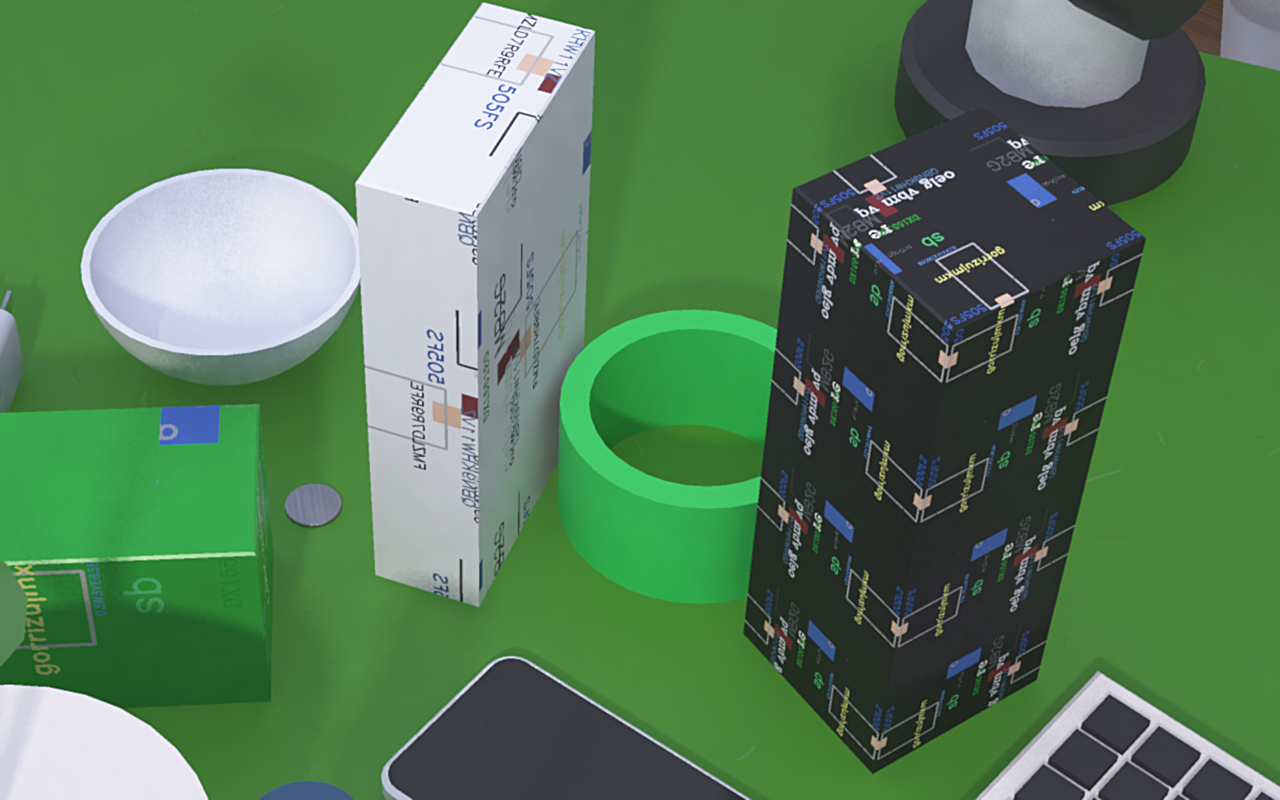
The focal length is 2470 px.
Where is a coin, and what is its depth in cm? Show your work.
Position in the image: (313, 506)
Endpoints: (285, 506), (341, 506)
Size in pixels = 341 - 285 = 56 px
True size: about 2.0 cm
Depth = focal length * true size / size in pixels = 2470 * 2.0 / 56 = 88.2 cm
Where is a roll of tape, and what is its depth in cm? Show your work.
Position in the image: (645, 394)
Endpoints: (643, 594), (674, 311)
Size in pixels = sqrt((674 - 643)^2 + (594 - 311)^2) = 285 px
True size: about 10.3 cm
Depth = focal length * true size / size in pixels = 2470 * 10.3 / 285 = 89.3 cm
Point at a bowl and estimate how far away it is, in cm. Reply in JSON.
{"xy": [223, 274], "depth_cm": 94.2}
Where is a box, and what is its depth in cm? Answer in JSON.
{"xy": [474, 296], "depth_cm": 73.7}
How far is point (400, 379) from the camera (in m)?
0.77
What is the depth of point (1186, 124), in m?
0.99
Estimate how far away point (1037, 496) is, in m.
0.74
